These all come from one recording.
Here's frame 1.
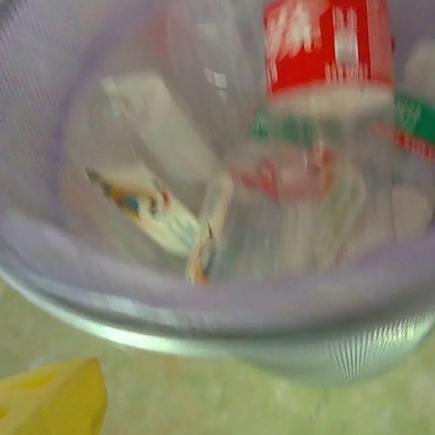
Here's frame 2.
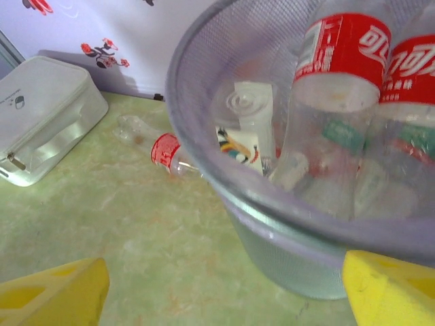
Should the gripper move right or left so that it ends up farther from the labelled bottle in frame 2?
Left
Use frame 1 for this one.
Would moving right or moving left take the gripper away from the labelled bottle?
Left
